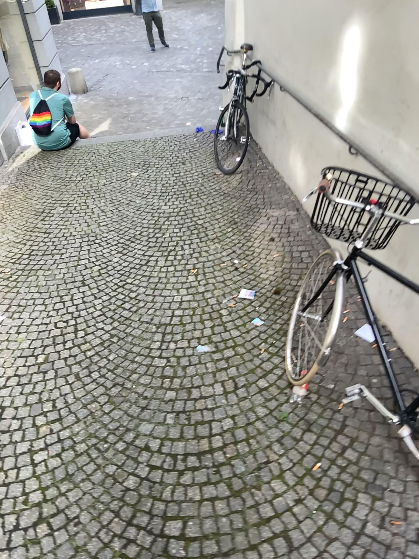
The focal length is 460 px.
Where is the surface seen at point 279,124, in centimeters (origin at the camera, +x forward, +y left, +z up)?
(425, -65, 137)

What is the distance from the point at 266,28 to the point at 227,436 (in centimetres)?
359

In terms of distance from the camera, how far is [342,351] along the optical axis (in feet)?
7.93

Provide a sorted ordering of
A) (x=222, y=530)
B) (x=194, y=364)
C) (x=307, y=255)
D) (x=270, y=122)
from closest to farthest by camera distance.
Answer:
(x=222, y=530), (x=194, y=364), (x=307, y=255), (x=270, y=122)

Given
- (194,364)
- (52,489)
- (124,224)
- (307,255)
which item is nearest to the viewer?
(52,489)

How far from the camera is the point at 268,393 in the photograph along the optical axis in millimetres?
2275

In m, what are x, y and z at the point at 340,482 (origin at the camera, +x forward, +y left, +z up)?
(1.87, -0.53, -0.84)

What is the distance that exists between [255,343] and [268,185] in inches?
82.8

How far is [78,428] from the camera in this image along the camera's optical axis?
7.22 ft

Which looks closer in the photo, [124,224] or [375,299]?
[375,299]

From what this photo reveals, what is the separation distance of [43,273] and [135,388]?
1397 mm

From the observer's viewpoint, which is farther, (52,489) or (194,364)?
(194,364)

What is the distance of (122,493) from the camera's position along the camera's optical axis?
1.92 m

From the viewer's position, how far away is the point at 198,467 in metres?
1.99

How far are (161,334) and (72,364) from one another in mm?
526

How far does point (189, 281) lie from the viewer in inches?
124

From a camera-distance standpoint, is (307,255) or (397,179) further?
(307,255)

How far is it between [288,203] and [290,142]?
53 cm

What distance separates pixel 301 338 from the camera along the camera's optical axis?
2.33 metres

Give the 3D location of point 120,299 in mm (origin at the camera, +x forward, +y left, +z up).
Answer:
(3033, 581, -168)

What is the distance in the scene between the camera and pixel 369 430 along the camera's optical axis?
2.03 metres

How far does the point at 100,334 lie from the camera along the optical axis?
275cm

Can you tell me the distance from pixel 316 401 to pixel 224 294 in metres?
1.00
